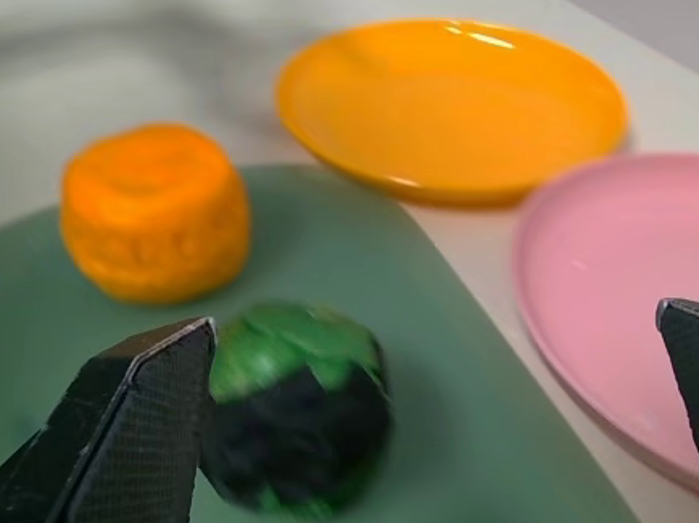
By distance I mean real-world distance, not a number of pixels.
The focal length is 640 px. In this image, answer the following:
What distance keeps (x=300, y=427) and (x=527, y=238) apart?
159 millimetres

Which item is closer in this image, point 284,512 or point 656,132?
point 284,512

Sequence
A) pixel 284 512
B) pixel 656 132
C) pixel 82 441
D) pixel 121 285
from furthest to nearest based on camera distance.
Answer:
pixel 656 132 → pixel 121 285 → pixel 284 512 → pixel 82 441

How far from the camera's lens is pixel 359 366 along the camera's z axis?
0.586 ft

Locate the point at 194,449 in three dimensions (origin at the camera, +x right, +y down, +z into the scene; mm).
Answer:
(-22, 27, 89)

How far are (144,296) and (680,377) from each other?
7.91 inches

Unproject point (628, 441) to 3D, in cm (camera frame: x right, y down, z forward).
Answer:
(9.7, 6.2, 21.2)

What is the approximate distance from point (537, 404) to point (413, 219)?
0.377ft

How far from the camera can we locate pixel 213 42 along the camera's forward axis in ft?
1.508

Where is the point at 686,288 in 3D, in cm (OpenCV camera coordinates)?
(14.6, 1.2, 26.8)

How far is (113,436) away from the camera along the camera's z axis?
66mm

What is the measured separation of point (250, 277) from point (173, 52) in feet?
0.786

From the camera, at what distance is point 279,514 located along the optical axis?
0.185 m

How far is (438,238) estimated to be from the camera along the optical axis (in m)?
0.297

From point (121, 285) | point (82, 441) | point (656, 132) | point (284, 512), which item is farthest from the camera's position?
point (656, 132)

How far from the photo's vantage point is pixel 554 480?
20.4 centimetres

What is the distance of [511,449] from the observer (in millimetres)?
213

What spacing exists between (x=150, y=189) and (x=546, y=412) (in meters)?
0.164

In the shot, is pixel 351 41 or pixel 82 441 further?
pixel 351 41

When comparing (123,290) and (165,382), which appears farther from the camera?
(123,290)

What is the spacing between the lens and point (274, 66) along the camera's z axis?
43.4 centimetres

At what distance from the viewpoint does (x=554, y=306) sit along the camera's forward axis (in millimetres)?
259

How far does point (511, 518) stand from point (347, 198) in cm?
17.7
